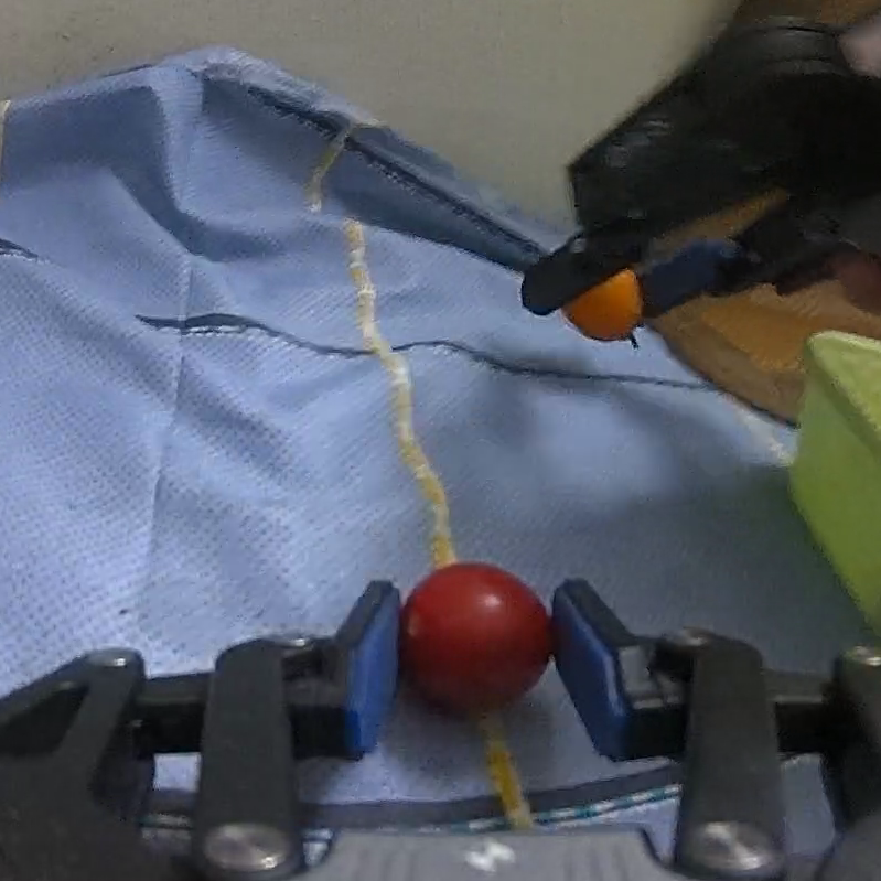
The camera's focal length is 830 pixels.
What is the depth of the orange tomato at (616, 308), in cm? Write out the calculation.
True span ≈ 2.2 cm
Edges: (578, 331), (641, 294)
Span in pixels = √((641 − 578)² + (331 − 294)²) = 73 px
Depth = focal length × true span / span in pixels = 830 × 2.2 / 73 = 25.0 cm
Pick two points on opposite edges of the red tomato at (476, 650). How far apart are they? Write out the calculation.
True span ≈ 3.0 cm
Edges: (476, 562), (476, 717)
Span in pixels = 717 − 562 = 155 px
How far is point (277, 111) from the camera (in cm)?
31.1
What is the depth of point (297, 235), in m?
0.30
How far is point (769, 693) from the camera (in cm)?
9.0
